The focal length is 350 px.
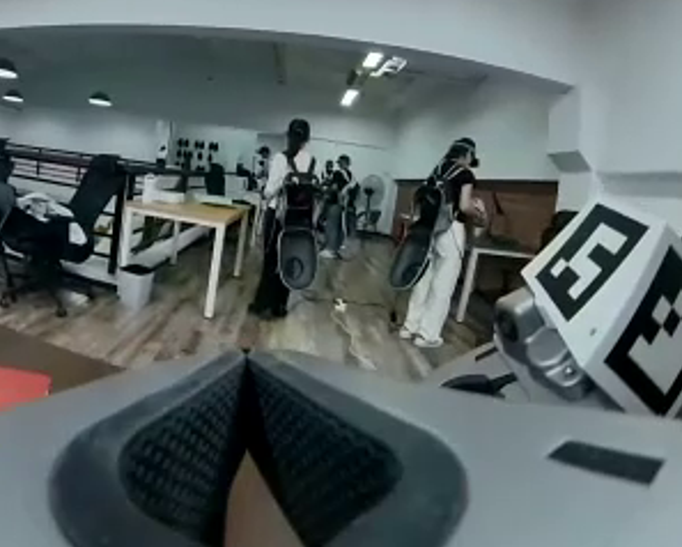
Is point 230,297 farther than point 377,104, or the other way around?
point 377,104

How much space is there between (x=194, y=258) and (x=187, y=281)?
756 mm

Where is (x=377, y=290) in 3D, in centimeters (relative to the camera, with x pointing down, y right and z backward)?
(19.1, 40.2, -396.1)

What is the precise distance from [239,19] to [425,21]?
52.87 inches

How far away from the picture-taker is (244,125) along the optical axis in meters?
4.038

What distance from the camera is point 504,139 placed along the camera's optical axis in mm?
3786

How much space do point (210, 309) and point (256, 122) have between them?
111.20 inches

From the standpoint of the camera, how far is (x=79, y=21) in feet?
5.354

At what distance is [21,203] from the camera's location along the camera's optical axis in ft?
5.003

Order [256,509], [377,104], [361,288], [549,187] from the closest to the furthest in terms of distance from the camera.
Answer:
[256,509]
[549,187]
[361,288]
[377,104]

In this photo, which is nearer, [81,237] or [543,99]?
[81,237]

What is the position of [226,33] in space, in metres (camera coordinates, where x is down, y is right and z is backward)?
(-1.698, -0.743, -1.964)

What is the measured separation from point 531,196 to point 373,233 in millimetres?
2399

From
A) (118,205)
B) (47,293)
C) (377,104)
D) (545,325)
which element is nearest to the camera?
(545,325)

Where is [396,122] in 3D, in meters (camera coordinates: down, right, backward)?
(-2.165, 0.896, -4.901)

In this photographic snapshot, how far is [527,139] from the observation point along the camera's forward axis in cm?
340.3

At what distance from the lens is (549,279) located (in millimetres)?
180

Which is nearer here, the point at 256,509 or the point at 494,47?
the point at 256,509

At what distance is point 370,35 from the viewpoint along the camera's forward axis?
2070 mm

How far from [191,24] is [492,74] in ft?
7.711

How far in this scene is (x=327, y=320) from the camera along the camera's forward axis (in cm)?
286.3

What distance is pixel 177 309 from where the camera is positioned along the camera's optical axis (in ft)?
7.519

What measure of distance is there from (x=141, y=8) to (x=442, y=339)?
3465mm
